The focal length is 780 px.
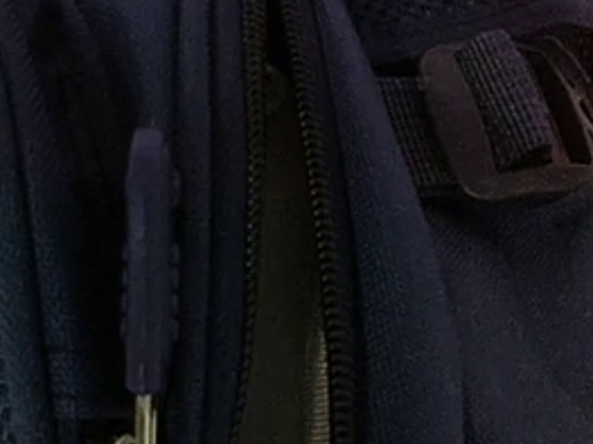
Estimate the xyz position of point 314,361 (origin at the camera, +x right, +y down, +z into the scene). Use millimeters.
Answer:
(3, 19, 103)

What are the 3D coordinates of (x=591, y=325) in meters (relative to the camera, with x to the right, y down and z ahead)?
(0.058, 0.020, 0.145)

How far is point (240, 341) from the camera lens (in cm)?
9.1

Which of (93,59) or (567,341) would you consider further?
(567,341)

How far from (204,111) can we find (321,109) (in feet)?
0.061

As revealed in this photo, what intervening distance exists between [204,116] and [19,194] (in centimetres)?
2.5

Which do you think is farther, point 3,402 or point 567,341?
point 567,341

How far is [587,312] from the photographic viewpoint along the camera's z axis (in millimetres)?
145

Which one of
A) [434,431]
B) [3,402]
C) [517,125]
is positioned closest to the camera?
[3,402]

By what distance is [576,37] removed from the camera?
14.3 centimetres

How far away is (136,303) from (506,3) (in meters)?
0.096

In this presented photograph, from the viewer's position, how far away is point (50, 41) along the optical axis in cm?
9.8

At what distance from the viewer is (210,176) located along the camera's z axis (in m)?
0.094

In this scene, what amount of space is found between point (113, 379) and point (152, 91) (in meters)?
0.036

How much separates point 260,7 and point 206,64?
14 mm

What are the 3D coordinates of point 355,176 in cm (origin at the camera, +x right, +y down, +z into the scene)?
(0.8, -0.6, 10.8)

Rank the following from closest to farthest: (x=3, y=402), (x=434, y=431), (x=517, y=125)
1. (x=3, y=402)
2. (x=434, y=431)
3. (x=517, y=125)

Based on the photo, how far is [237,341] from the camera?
9.1 cm

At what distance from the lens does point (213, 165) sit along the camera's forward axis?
0.095 m

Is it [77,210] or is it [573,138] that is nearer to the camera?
[77,210]

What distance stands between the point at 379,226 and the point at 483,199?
3.9 cm

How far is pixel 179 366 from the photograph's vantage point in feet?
0.286

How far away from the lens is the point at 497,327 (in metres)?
0.134
